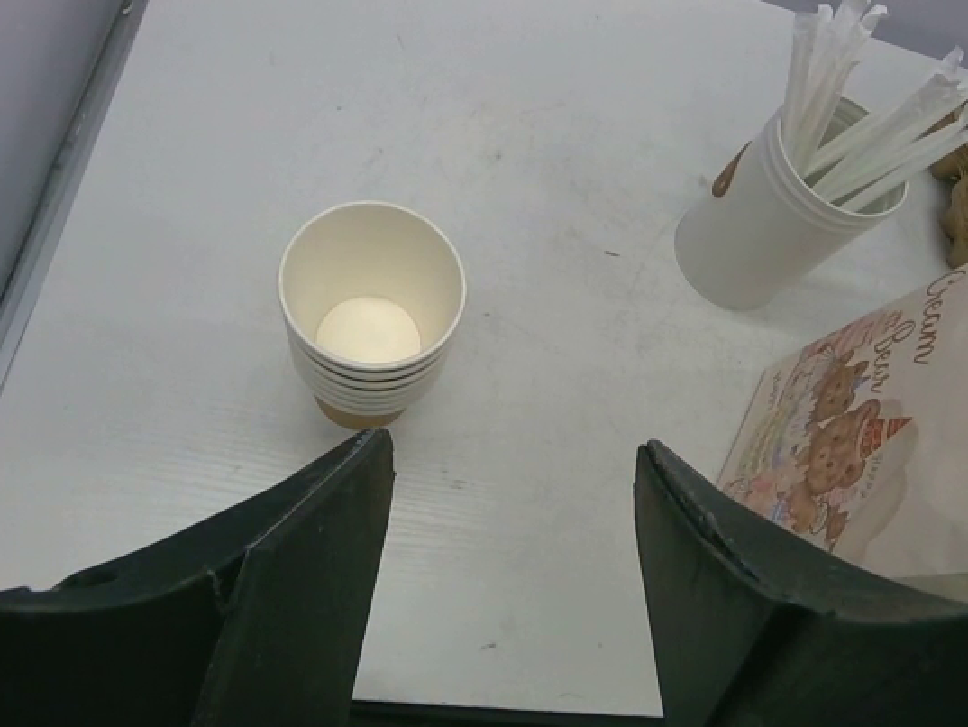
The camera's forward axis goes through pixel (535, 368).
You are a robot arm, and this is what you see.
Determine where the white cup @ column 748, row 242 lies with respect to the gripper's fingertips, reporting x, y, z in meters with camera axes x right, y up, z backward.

(0.164, 0.111, -0.378)

